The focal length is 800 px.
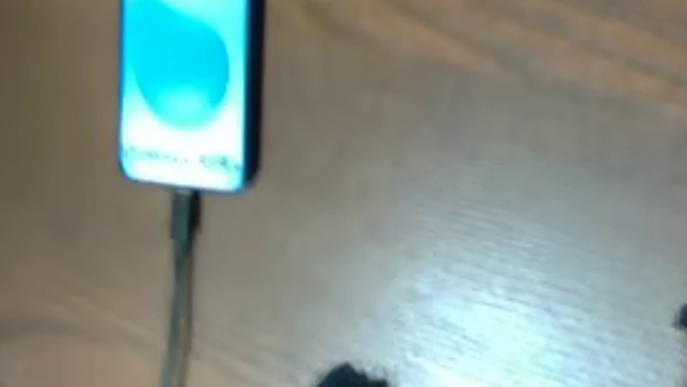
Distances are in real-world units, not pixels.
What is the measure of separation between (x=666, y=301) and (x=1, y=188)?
34.9cm

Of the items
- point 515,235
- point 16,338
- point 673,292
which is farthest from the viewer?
point 16,338

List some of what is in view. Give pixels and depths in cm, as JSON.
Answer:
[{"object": "phone", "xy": [190, 18], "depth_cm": 38.6}]

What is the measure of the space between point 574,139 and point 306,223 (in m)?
0.13

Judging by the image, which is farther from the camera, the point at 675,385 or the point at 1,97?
the point at 1,97

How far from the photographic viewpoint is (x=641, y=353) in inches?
12.55

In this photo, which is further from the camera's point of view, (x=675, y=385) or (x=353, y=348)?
(x=353, y=348)

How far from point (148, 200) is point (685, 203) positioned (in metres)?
0.26

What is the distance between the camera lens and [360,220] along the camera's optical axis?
0.37 meters

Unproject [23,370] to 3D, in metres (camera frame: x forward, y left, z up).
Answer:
(0.480, 0.167, -0.094)

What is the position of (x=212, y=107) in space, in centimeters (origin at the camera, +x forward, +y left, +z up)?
(38.9, 5.8, 4.1)

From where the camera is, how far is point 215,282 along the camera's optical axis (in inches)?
16.26

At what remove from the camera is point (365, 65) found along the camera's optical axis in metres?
0.36

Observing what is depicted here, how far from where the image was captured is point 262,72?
0.38 m

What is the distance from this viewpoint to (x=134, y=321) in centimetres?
44.0

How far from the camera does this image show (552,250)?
33.0cm

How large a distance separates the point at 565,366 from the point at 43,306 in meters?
0.28

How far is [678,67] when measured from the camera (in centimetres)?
29.5
